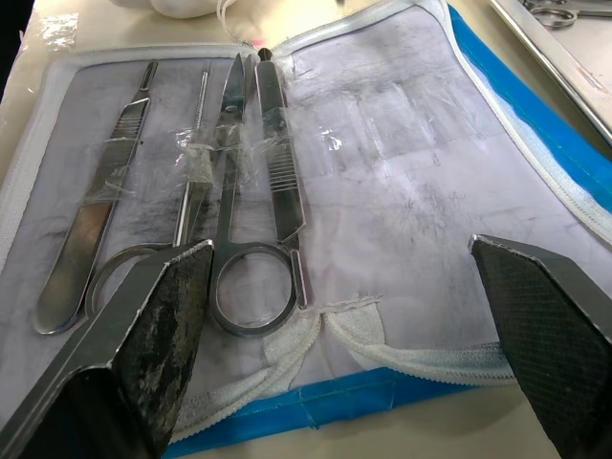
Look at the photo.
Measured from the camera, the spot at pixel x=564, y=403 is 2.5 in away.
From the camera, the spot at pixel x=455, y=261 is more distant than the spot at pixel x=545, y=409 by 1.2 in.
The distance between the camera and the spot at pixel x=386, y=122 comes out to 5.2 in.
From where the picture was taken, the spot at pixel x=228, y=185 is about 4.7 in away.
